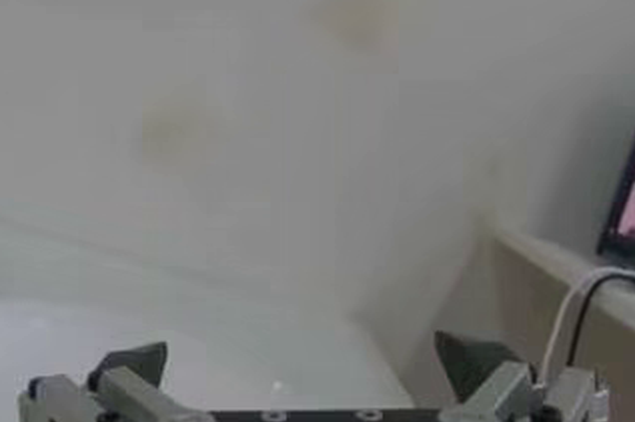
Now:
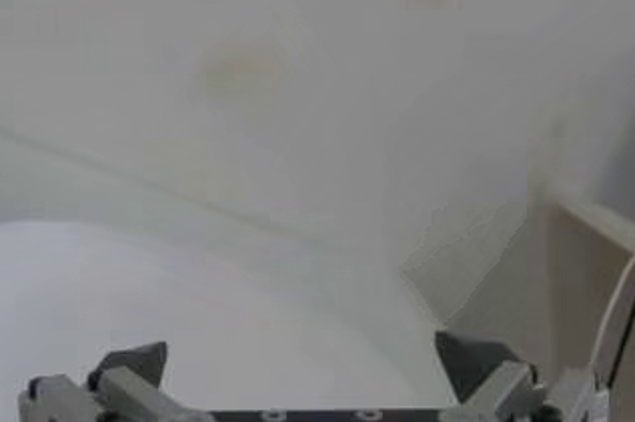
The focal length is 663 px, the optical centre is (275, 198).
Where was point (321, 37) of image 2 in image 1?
[255, 92]
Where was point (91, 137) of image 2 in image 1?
[29, 204]
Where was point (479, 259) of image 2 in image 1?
[428, 298]
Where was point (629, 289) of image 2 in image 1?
[568, 322]
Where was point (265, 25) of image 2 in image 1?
[198, 83]
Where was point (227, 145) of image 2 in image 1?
[168, 203]
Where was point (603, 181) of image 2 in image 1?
[542, 213]
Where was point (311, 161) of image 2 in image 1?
[254, 214]
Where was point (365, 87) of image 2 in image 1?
[302, 138]
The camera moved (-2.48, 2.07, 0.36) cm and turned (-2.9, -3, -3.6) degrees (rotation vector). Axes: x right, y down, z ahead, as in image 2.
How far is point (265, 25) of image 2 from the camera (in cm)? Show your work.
Match in image 1: (198, 83)
Lens distortion: small
Without the rotation = (198, 83) rotated by (2.9, 3, 3.6) degrees = (241, 45)
Disparity in x = 241 − 265 = -24 px
Pixels from centre = 241 − 275 = -34 px
Depth = (focal length × move right − pixels from centre × move ahead) ÷ disparity = (663 × (-2.48) − (-34) × 0.36) ÷ (-24) = (-1644.24 − (-12.24)) ÷ (-24) = -1632 ÷ (-24) = 68.0 cm
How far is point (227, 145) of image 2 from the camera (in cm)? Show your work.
Match in image 1: (168, 203)
Lens distortion: small
Without the rotation = (168, 203) rotated by (2.9, 3, 3.6) degrees = (204, 164)
Disparity in x = 204 − 227 = -23 px
Pixels from centre = 204 − 275 = -71 px
Depth = (focal length × move right − pixels from centre × move ahead) ÷ disparity = (663 × (-2.48) − (-71) × 0.36) ÷ (-23) = (-1644.24 − (-25.56)) ÷ (-23) = -1618.68 ÷ (-23) = 70.4 cm
